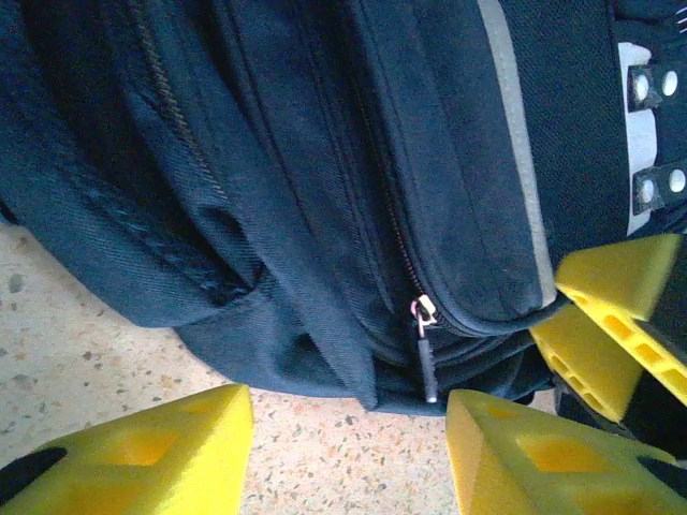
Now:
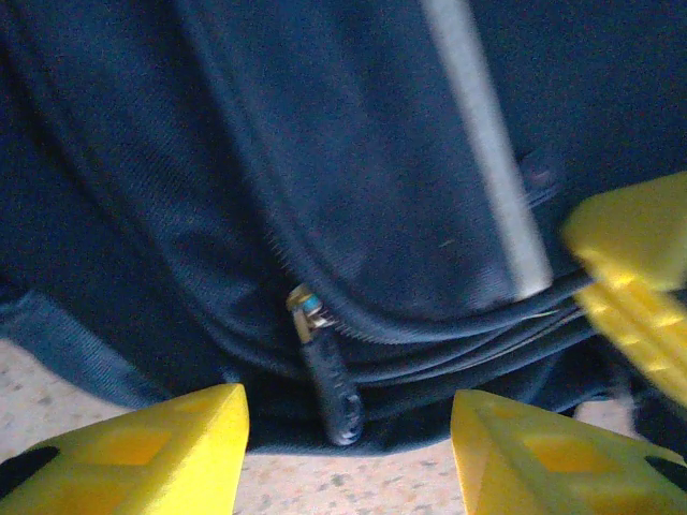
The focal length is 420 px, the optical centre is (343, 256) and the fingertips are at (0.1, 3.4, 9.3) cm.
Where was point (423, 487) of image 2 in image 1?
[407, 434]
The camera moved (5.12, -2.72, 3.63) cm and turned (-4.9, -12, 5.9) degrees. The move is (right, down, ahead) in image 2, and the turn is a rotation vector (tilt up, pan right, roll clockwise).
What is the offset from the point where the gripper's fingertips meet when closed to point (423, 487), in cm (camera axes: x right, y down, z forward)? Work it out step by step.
Match in image 1: (407, 434)
Lens distortion: small
With the camera's turn undone = (407, 434) rotated by (4.9, 12, -5.9) degrees = (515, 390)
Disparity in y = 390 - 487 = -97 px
Pixels from centre = 390 - 256 = 134 px
Depth = (focal length * move down - pixels from centre * move ahead) / disparity = (420 * (-2.72) - 134 * 3.63) / (-97) = (-1142.4 - 486.42) / (-97) = -1628.82 / (-97) = 16.8 cm
Right of the camera ≈ 3.2 cm
Down from the camera ≈ 9.4 cm
Offset = (right, down, depth) - fingertips = (3.2, 9.4, 16.8) - (0.1, 3.4, 9.3) = (3.1, 6.0, 7.5) cm
Would closing now pinch that exact spot? no
